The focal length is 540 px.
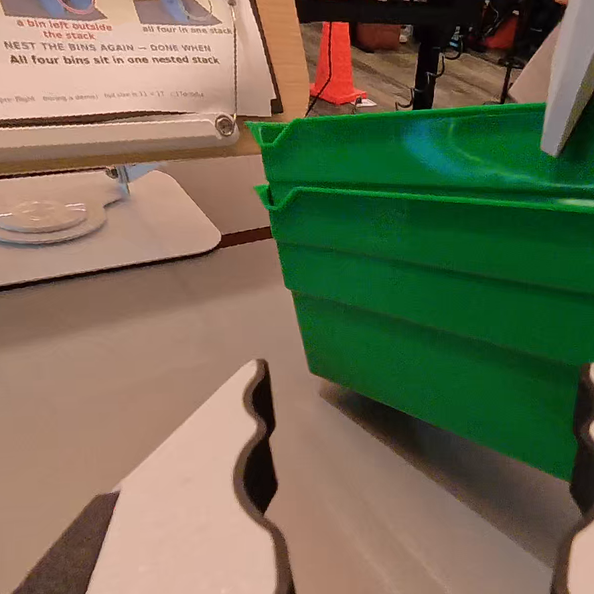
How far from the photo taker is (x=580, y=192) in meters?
0.159

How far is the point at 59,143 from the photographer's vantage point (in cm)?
34.8

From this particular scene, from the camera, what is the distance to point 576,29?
0.149 metres

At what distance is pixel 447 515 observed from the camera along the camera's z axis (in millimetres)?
243

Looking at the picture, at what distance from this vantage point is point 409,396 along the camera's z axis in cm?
24.5

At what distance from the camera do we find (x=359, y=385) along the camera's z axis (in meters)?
0.275
